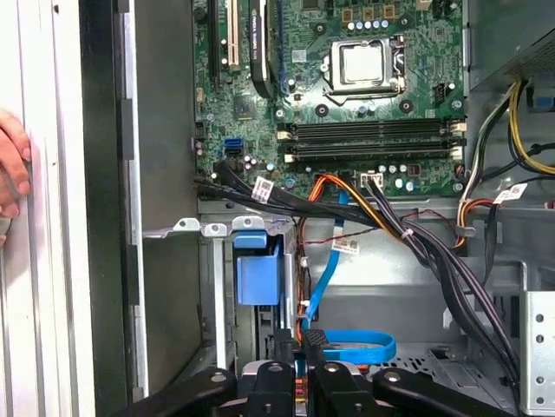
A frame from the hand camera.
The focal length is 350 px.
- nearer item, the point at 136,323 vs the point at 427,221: the point at 136,323
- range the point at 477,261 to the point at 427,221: 63 millimeters
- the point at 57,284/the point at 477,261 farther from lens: the point at 57,284
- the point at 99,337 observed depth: 177 millimeters
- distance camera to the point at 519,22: 235 millimeters
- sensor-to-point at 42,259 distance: 375 millimeters
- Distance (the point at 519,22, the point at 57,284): 479 millimeters
